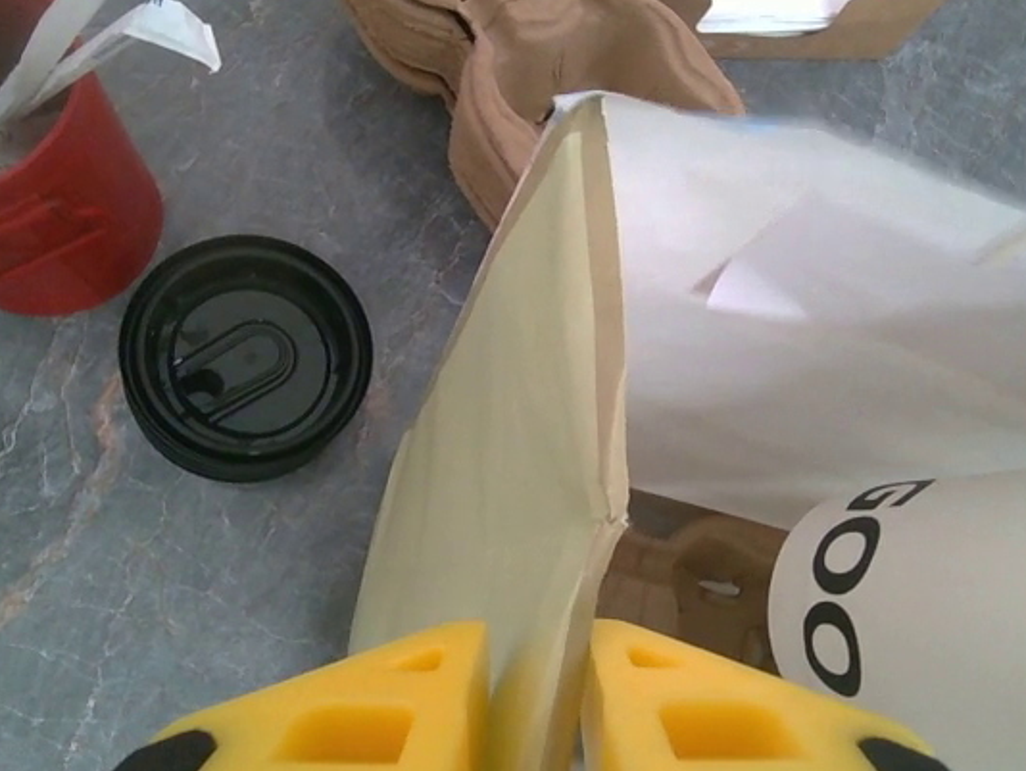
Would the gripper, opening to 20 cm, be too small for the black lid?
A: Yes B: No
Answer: B
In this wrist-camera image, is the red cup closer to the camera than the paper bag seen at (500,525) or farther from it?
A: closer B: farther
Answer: B
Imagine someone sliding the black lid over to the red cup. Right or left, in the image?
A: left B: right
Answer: A
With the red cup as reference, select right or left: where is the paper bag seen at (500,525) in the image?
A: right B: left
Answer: A
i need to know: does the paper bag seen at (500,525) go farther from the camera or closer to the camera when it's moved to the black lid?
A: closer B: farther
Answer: B
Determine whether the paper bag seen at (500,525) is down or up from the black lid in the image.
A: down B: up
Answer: A
